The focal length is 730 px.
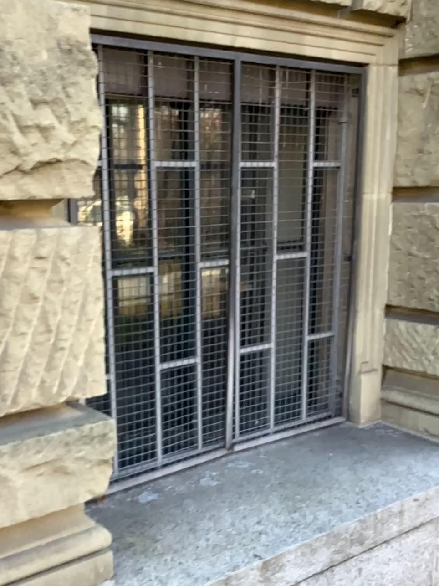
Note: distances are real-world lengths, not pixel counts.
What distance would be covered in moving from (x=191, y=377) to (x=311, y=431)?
707mm

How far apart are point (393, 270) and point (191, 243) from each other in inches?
39.2

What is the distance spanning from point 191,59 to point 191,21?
15cm

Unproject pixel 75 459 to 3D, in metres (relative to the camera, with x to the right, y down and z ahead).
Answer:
(-0.36, 0.42, 1.82)

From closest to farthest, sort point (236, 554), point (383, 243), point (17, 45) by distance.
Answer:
point (17, 45) < point (236, 554) < point (383, 243)

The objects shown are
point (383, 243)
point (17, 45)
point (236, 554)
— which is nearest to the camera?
point (17, 45)

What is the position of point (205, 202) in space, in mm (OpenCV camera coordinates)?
(-53, -337, 2759)

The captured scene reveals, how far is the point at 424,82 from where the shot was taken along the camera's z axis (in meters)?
3.03

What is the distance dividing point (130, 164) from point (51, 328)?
2.85 ft

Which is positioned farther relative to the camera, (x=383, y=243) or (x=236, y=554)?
(x=383, y=243)

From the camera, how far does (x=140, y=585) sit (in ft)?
6.46

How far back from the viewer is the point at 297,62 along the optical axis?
2.85 metres

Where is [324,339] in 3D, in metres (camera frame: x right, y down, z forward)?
(0.46, 0.20, 3.21)

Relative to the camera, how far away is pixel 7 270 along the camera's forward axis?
1.69 meters

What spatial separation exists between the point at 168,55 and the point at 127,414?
49.3 inches

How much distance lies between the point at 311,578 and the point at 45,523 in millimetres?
919

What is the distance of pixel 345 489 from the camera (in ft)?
8.66

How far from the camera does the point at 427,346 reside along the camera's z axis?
10.2ft

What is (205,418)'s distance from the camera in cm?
291

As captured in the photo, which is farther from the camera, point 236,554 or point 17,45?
point 236,554

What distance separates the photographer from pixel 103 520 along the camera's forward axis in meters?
2.34

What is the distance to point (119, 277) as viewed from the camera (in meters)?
2.48
